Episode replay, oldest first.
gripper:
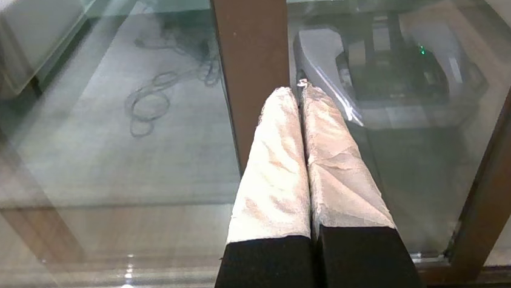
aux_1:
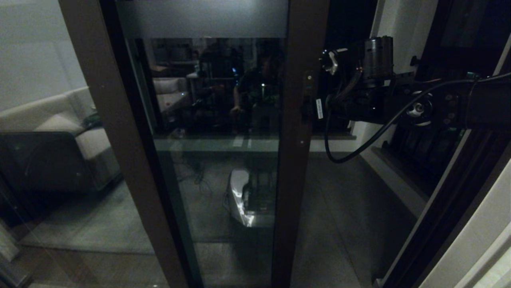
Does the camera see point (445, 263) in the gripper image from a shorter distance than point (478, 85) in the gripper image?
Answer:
No
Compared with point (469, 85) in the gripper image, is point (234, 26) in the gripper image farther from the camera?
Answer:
No
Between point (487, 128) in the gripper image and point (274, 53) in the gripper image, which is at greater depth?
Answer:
Point (487, 128) in the gripper image
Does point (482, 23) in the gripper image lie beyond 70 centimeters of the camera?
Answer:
No
